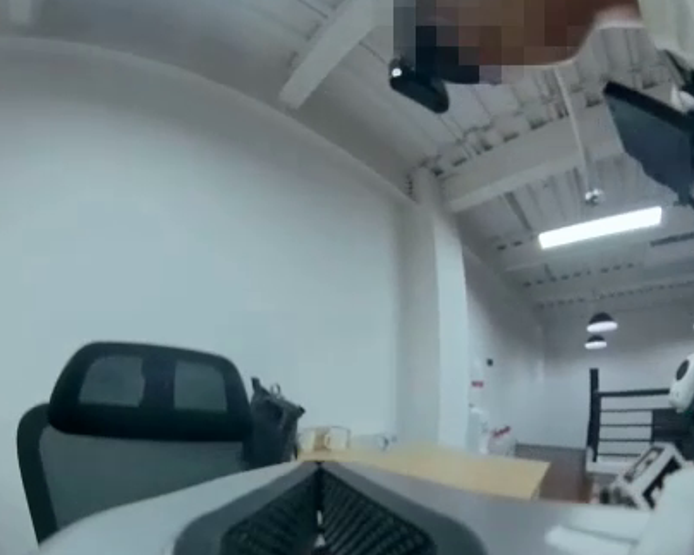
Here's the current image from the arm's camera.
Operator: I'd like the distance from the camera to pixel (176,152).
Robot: 0.97 metres, roughly.
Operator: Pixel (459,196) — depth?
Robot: Maybe 2.20 metres.
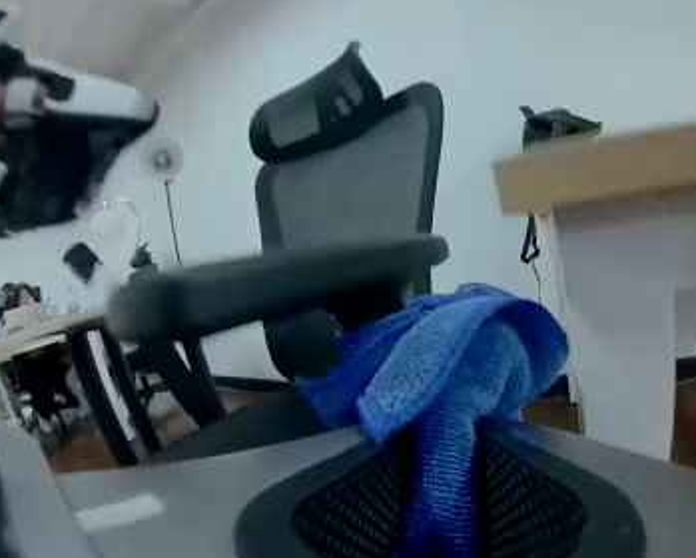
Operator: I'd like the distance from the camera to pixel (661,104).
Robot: 0.48 metres, roughly.
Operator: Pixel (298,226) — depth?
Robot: Maybe 0.62 metres.
